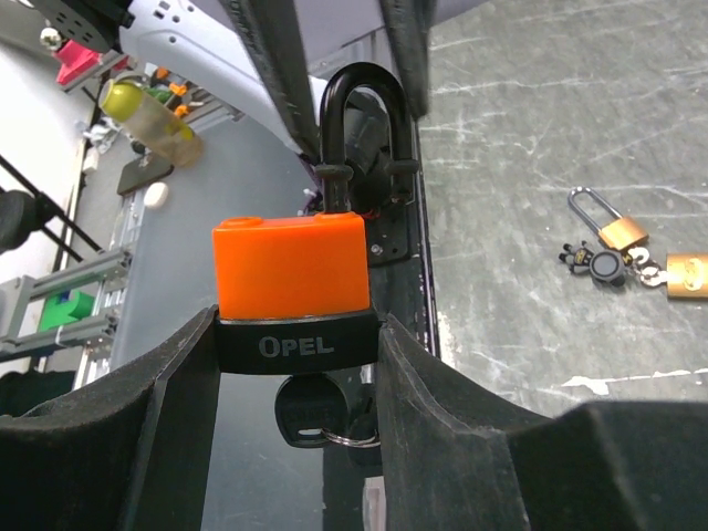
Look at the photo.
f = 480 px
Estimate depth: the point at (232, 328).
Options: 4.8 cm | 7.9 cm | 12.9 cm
12.9 cm
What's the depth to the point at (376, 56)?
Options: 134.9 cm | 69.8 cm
69.8 cm
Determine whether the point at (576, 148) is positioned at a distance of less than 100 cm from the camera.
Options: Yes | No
Yes
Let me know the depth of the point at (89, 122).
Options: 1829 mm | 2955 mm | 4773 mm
2955 mm
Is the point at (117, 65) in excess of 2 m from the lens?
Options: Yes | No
No
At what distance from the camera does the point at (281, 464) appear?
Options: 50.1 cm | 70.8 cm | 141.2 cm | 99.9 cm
50.1 cm
